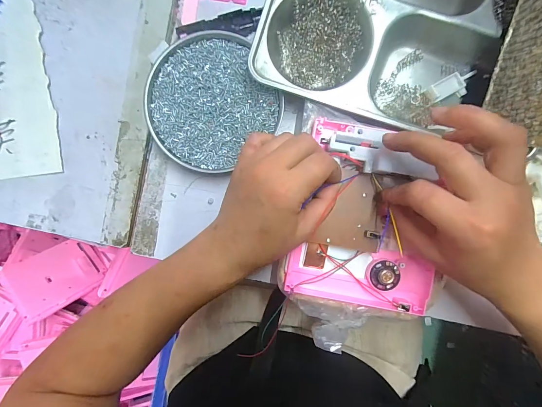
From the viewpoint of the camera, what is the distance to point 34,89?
293mm

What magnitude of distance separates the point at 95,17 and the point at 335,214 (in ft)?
1.056

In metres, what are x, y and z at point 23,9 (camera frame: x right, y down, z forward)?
(-0.262, -0.205, 0.295)

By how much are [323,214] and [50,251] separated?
638 millimetres

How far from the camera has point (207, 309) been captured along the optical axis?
39.2 centimetres

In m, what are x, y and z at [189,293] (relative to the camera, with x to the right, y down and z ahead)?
(-0.068, 0.076, 0.235)

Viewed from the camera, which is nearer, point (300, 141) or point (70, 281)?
point (300, 141)

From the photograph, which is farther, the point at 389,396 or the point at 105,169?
the point at 389,396

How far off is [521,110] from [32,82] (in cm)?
48.0

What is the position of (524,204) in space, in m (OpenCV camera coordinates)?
(0.164, 0.000, 0.181)

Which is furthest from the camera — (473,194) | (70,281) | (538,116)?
(70,281)

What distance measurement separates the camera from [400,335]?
36.3 centimetres

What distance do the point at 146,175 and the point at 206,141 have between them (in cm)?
7.7

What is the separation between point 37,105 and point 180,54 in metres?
0.161

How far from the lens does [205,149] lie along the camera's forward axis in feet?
0.946

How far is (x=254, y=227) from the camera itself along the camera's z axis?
0.690 ft

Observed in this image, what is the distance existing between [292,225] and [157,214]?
0.167 metres

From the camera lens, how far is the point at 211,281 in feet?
0.763

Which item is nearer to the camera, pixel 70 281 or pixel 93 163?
pixel 93 163

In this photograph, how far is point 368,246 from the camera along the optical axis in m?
0.259

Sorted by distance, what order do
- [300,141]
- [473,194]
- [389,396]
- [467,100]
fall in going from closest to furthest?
[473,194]
[300,141]
[467,100]
[389,396]

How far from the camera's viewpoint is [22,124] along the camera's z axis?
0.969 ft

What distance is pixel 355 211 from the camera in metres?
0.263
